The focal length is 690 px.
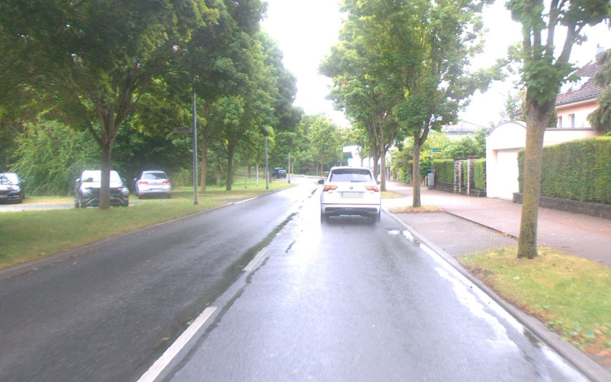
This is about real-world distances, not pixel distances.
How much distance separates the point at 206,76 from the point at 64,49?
7721 millimetres

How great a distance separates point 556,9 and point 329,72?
17.4 meters

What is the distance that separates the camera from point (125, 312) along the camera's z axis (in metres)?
7.67

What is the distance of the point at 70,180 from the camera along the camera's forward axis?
4224 cm

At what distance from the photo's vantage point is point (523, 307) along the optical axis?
7.63 metres

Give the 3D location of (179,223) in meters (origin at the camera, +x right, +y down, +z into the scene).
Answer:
(-3.60, 0.88, 20.26)

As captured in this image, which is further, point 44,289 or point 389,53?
point 389,53

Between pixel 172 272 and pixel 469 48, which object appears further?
pixel 469 48

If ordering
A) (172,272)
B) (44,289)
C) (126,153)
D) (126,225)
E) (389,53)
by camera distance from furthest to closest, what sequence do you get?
1. (126,153)
2. (389,53)
3. (126,225)
4. (172,272)
5. (44,289)

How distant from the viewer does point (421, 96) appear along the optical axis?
25.4 meters

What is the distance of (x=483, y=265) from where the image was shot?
10612mm

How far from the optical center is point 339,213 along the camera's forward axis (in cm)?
1985

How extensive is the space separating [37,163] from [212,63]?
76.1 ft

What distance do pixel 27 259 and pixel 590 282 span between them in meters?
8.33

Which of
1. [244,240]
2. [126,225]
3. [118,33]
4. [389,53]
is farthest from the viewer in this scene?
[389,53]

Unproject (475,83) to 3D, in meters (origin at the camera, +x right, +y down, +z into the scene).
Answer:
(5.99, -3.61, 24.11)

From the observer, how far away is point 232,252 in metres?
13.2

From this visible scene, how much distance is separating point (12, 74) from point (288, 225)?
7959mm

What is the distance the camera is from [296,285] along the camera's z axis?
9192 millimetres

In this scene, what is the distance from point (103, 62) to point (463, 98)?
13.0m

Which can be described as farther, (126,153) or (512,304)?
(126,153)

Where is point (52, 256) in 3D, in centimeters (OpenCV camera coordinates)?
(-416, 102, 1179)

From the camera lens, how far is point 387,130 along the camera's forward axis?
44192 mm
